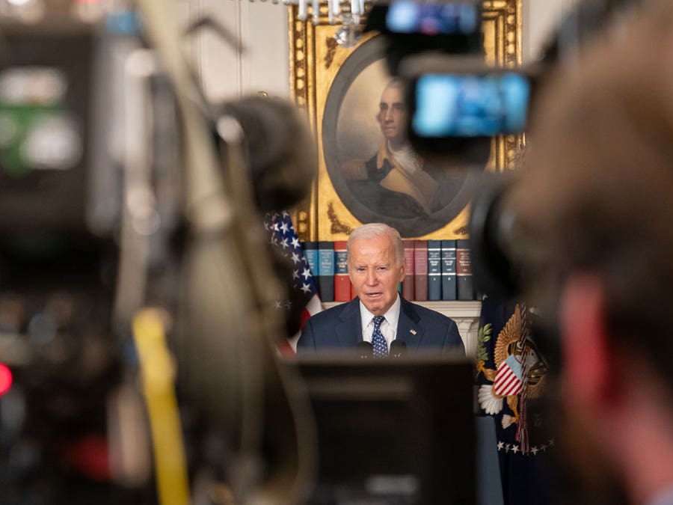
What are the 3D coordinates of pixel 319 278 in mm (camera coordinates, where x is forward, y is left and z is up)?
(5921, 99, -153)

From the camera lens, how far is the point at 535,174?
0.62 meters

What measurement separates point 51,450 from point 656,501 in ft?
2.18

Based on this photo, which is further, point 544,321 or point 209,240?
point 209,240

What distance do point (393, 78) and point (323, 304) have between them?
15.1 feet

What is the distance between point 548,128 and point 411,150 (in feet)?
2.38

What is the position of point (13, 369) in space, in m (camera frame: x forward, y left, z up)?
(1.04, 0.33, -0.12)

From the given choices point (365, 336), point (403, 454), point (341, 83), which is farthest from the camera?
point (341, 83)

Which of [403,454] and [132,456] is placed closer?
[132,456]

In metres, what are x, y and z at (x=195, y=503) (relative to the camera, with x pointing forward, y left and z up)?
(1.07, 0.15, -0.27)

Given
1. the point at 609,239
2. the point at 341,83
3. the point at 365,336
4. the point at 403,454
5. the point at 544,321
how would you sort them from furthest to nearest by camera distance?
the point at 341,83
the point at 365,336
the point at 403,454
the point at 544,321
the point at 609,239

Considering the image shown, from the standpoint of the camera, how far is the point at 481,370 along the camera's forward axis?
4830 mm

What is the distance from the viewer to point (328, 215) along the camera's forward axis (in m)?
6.07

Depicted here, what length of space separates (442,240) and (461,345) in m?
2.35

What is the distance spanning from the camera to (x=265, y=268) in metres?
1.12

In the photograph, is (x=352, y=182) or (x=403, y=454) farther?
(x=352, y=182)

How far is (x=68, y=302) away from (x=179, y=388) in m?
0.15

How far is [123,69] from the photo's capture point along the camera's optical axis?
100 cm

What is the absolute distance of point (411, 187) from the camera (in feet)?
20.1

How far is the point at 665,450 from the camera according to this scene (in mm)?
588

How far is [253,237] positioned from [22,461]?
1.09 feet

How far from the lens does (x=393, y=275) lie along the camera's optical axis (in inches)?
154

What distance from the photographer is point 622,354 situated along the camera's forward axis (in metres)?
0.60
